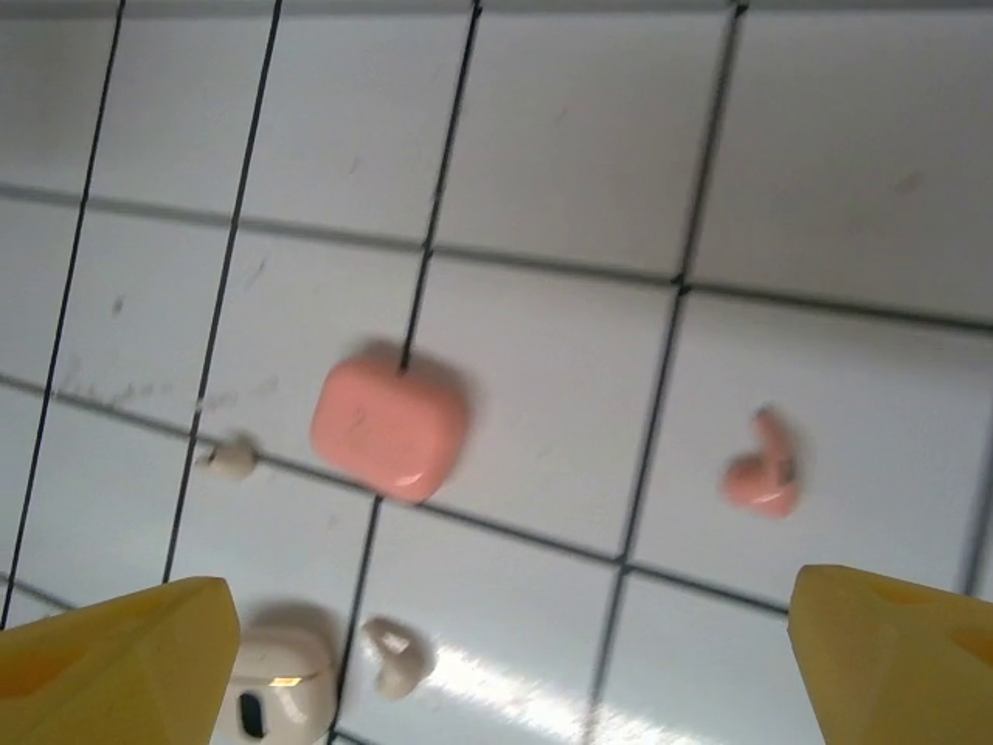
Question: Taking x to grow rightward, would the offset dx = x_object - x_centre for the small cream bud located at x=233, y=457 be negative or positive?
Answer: negative

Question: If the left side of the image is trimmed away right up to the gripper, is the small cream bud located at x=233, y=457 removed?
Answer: yes

